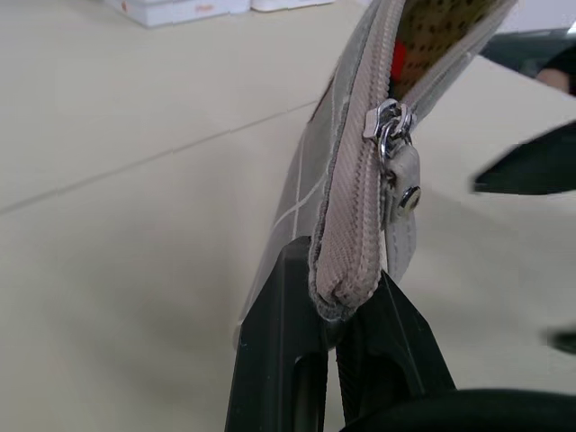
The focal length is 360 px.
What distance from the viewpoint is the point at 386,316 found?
0.201ft

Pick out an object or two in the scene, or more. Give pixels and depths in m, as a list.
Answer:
- metal zip slider [389,121]: 0.072 m

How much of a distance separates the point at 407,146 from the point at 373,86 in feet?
0.051

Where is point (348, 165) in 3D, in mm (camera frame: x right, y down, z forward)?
(12, -10, 70)

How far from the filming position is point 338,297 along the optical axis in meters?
0.060

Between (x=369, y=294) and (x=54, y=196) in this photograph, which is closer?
(x=369, y=294)

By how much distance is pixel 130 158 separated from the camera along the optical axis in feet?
0.809

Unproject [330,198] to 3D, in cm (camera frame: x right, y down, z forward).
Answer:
(0.8, -0.4, 6.9)

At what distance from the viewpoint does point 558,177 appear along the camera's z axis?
13.7cm

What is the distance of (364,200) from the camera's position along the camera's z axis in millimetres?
66

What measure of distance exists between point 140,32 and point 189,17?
0.241 ft

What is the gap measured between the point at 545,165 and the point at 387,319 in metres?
0.115

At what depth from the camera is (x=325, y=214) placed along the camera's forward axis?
6.8cm

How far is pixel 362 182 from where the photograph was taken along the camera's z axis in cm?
6.7

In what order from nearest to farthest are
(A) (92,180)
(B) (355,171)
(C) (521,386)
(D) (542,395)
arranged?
(D) (542,395) → (B) (355,171) → (C) (521,386) → (A) (92,180)

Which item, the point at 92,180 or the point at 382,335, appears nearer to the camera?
the point at 382,335

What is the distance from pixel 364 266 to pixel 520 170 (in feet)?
0.370

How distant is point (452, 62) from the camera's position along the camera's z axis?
0.316 feet
